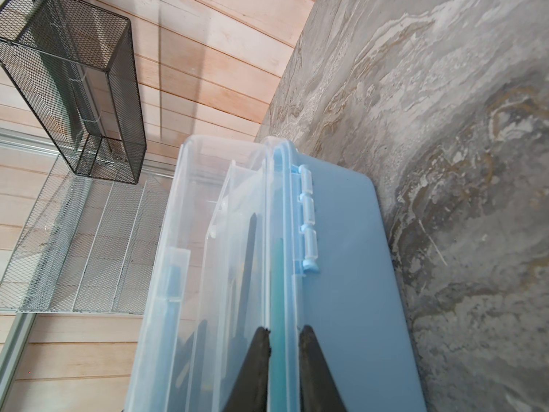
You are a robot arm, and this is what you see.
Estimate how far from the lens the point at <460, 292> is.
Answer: Close to 10.8 centimetres.
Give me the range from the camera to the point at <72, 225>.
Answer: Its depth is about 61.6 centimetres.
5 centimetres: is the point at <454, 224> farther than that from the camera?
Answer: yes
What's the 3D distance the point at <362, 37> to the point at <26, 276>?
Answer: It's about 76.7 centimetres.
